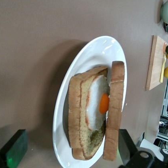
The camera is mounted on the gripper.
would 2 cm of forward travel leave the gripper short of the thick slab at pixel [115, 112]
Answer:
yes
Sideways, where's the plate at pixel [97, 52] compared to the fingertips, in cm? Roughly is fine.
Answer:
right 3 cm
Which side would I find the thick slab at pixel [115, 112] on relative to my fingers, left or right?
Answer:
right
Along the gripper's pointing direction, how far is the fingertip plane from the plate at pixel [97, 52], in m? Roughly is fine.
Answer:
0.09 m
